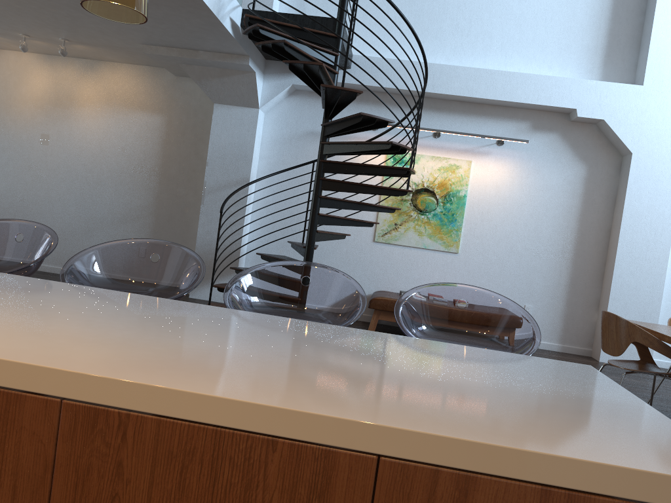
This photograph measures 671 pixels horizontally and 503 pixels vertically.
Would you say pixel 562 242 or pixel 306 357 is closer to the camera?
pixel 306 357

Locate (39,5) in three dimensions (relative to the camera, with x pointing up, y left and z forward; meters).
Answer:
(2.50, 3.01, 5.90)

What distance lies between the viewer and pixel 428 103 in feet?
24.6

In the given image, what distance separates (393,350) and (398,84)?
242 inches

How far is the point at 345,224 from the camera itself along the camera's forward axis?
21.4 ft

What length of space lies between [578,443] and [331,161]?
5240 mm

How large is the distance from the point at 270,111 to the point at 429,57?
2.17 meters

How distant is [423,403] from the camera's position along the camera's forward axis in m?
1.11

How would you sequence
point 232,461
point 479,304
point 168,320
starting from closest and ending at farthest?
point 232,461
point 168,320
point 479,304

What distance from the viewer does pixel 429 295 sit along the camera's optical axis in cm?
231

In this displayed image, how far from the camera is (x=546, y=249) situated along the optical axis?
7382 millimetres

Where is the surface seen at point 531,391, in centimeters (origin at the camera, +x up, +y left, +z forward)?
(-32, -45, 134)

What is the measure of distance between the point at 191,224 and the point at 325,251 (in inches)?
73.3

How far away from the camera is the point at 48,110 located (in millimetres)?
8061

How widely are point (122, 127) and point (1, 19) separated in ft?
6.09

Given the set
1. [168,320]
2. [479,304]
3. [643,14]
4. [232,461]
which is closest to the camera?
[232,461]

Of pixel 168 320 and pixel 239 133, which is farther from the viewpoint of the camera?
pixel 239 133

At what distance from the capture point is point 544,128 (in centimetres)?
735

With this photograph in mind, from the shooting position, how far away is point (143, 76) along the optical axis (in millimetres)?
7900

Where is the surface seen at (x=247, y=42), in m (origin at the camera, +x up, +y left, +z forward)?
(2.35, 0.99, 6.55)

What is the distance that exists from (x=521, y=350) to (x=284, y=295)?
0.92m

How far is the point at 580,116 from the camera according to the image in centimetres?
701

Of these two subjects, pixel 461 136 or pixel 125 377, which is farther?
pixel 461 136
